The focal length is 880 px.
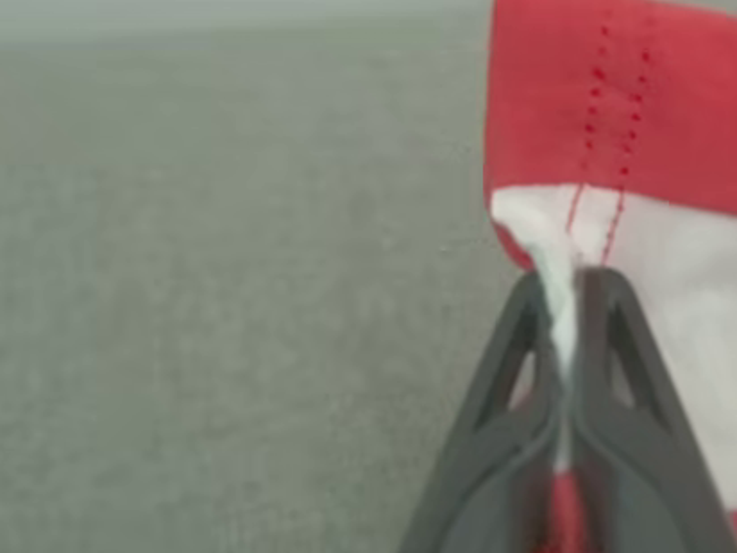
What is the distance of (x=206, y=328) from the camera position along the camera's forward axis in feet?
0.714

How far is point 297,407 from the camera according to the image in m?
0.200

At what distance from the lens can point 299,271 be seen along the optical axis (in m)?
0.230

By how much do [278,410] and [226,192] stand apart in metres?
0.077

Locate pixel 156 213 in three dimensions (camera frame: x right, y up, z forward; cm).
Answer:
(-5.5, 1.7, 24.8)

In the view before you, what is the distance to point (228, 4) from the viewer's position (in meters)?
0.487

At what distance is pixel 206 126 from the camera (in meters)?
0.278

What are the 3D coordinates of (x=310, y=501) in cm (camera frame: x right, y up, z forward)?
(-1.1, -4.6, 18.4)

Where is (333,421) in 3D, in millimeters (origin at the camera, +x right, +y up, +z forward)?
(-7, -32, 197)

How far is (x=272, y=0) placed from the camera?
491 mm

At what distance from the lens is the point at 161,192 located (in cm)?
25.4

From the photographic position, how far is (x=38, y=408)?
0.205 meters

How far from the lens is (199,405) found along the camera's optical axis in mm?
202

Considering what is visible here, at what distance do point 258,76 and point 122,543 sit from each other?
16.7 centimetres
